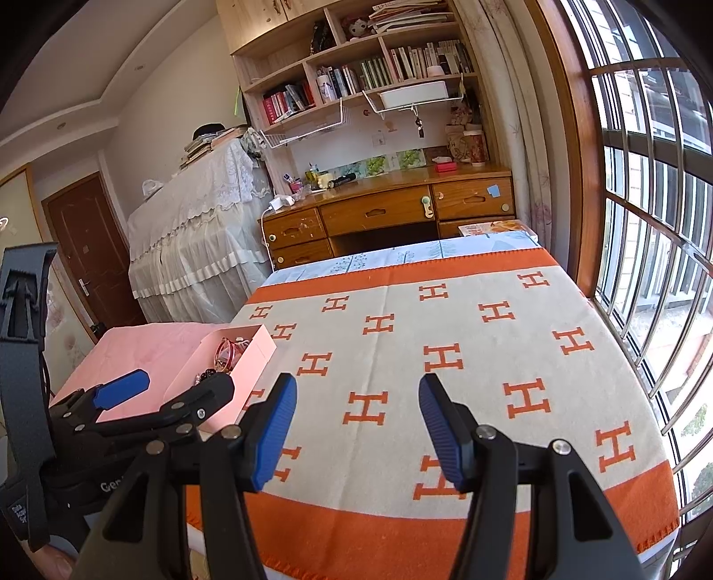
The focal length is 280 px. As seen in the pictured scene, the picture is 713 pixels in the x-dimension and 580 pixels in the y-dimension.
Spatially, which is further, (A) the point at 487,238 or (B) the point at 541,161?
(B) the point at 541,161

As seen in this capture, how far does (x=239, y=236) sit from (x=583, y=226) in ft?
4.933

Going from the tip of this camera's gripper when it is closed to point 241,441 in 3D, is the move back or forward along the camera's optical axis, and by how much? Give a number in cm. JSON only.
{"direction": "back", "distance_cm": 5.7}

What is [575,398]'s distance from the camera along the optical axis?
7.96 inches

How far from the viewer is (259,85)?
1.048 m

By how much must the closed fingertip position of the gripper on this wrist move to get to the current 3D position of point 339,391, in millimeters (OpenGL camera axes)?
(-22, -64, -189)

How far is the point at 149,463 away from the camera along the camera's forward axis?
54mm

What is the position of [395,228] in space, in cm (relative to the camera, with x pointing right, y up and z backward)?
(16.7, 35.4, -117.6)

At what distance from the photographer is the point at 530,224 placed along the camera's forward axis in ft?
3.016

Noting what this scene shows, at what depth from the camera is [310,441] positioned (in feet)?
0.877

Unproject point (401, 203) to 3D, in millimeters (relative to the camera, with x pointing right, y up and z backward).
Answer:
(178, 424, -1046)

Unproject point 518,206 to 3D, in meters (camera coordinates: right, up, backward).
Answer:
(0.641, 0.401, -0.897)

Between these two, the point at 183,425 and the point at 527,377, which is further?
the point at 527,377

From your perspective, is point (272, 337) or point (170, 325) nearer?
point (272, 337)

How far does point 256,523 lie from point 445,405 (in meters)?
0.240

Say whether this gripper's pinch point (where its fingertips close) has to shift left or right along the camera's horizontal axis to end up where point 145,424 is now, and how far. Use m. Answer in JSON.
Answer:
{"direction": "left", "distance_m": 0.094}

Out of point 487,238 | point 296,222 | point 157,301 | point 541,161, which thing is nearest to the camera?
point 487,238

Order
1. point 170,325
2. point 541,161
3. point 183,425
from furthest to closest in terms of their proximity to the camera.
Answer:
1. point 170,325
2. point 541,161
3. point 183,425

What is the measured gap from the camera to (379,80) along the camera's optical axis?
0.980m

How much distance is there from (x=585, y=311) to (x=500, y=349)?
15.6 cm

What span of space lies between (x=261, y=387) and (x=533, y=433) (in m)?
0.342

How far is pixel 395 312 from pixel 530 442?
27.8 centimetres

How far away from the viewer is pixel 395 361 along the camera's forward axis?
0.334m

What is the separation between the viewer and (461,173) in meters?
0.932

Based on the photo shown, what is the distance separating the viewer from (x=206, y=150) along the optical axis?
1.270 metres

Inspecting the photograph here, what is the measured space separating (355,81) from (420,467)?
5.266 feet

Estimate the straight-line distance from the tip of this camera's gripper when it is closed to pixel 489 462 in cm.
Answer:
7.8
